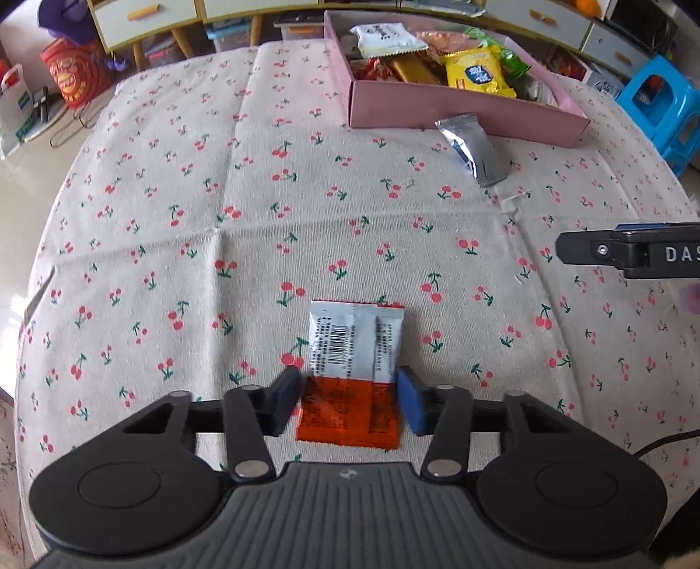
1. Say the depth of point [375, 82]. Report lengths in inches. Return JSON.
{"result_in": 7.6}
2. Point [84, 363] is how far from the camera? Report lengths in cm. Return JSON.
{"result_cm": 15.4}
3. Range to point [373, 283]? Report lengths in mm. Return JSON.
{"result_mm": 182}
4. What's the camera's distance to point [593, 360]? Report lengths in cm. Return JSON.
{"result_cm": 16.8}
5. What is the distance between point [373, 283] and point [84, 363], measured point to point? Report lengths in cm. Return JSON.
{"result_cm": 19.0}
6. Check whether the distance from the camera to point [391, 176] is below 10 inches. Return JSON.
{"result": true}
